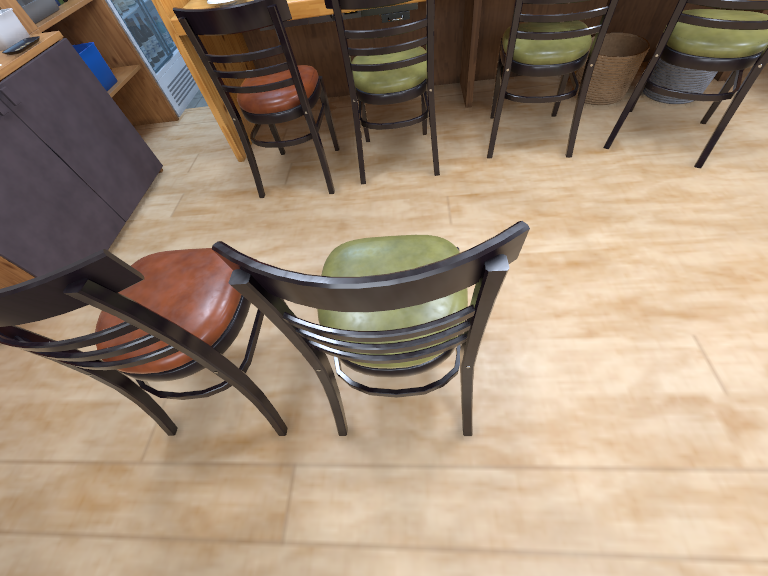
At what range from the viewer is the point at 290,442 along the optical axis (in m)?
1.085

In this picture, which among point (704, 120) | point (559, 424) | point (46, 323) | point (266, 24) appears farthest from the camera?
point (704, 120)

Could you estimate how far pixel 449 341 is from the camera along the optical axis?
0.630m

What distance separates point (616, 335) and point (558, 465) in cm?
50.3

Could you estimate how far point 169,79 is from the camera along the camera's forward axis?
2428 millimetres

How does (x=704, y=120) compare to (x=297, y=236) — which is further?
(x=704, y=120)

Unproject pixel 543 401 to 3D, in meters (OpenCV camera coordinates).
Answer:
(0.509, 0.362, 1.065)

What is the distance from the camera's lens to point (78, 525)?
3.344 feet

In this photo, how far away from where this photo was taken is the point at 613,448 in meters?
0.969

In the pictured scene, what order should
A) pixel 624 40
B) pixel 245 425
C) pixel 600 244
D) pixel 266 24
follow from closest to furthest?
1. pixel 245 425
2. pixel 266 24
3. pixel 600 244
4. pixel 624 40

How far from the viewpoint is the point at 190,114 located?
2521 millimetres

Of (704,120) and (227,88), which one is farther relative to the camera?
(704,120)

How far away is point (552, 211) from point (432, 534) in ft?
4.439

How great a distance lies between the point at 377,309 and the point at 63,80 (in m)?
2.035

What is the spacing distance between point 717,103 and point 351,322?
2196 millimetres

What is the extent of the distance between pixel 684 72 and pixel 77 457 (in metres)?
3.188

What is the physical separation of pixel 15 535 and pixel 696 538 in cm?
193.0

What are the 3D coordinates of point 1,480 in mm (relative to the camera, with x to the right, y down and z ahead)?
(-1289, 649, 1124)

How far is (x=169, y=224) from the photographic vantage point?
1.799 meters

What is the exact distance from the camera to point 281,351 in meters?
1.279

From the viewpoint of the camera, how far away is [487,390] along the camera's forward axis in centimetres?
110.5

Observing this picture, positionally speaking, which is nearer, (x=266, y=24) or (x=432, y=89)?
(x=266, y=24)

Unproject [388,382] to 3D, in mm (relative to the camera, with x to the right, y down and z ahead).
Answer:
(16, 329, 1160)
